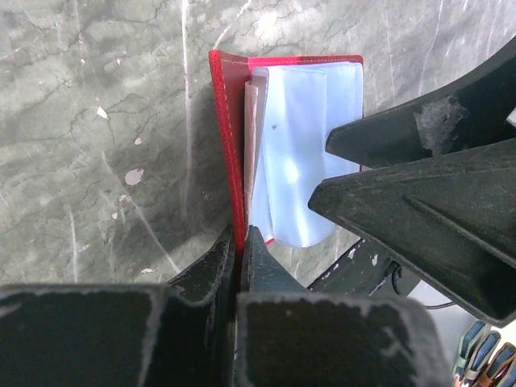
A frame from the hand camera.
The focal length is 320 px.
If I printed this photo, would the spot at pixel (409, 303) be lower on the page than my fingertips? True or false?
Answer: true
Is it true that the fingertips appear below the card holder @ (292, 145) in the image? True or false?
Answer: true
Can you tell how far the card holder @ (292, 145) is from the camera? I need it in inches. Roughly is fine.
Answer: 7
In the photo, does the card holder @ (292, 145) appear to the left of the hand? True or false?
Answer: false
